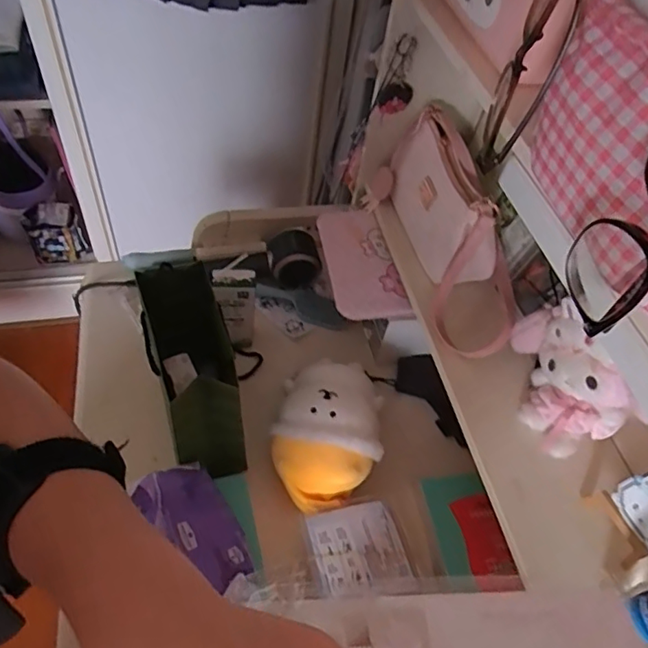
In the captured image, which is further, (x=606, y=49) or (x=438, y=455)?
(x=438, y=455)

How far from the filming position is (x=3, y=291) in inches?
59.42

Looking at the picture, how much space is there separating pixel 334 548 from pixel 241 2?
100.1cm

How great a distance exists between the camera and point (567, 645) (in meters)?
0.28

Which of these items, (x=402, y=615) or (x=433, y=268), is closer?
(x=402, y=615)

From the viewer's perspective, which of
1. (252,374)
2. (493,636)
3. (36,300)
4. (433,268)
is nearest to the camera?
(493,636)

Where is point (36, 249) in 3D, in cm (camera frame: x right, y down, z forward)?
(-83.2, -21.3, 151.3)

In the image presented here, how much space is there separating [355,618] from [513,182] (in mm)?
342

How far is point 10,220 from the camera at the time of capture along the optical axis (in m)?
1.53

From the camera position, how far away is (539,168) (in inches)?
15.12

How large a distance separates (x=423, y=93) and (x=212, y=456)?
1.702 ft

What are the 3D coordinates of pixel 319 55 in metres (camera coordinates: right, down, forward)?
(-0.014, -0.626, 1.265)

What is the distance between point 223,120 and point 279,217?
3.452 feet

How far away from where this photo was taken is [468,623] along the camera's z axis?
11.24 inches

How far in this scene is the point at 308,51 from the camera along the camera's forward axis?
49.45 inches

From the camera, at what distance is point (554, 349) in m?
0.53

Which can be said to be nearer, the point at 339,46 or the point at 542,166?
the point at 542,166

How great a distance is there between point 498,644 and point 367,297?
47.1cm

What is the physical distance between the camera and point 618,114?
1.004ft

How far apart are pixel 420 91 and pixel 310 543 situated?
55.9 centimetres

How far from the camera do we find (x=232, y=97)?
1.54 meters

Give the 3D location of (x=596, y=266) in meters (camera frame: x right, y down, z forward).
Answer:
(0.159, -0.033, 0.327)

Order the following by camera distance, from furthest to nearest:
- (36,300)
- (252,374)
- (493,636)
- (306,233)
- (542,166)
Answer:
1. (36,300)
2. (306,233)
3. (252,374)
4. (542,166)
5. (493,636)
